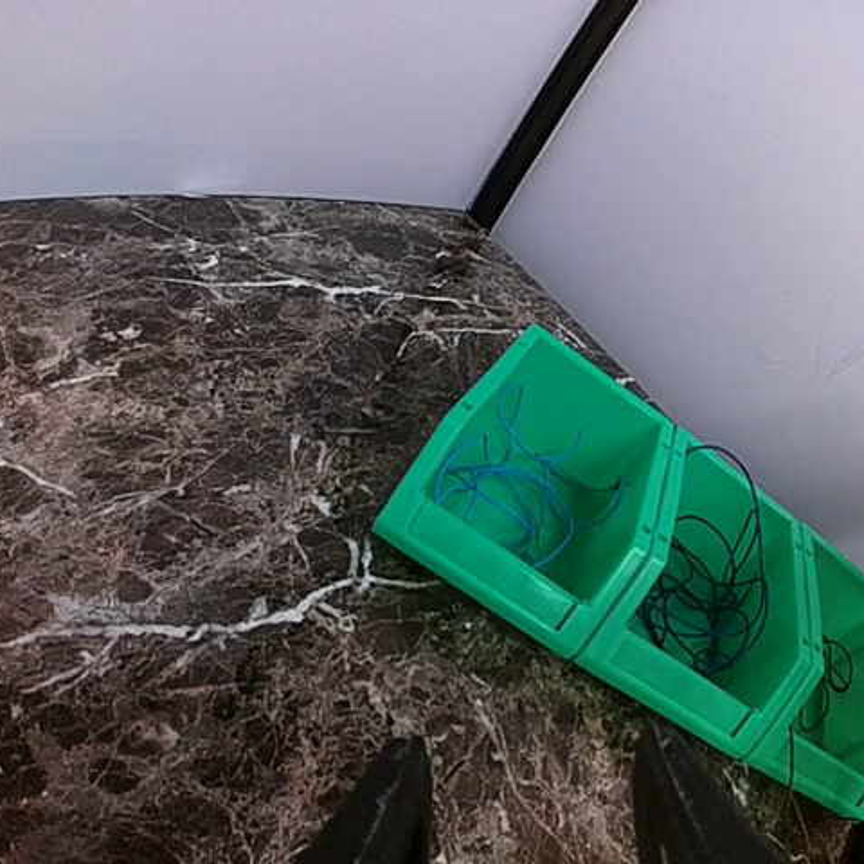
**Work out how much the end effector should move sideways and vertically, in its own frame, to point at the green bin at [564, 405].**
Aligning the claw with the green bin at [564, 405] in the gripper's frame takes 2.6 cm to the right and 6.5 cm down.

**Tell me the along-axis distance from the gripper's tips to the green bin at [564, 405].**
32.9 cm.

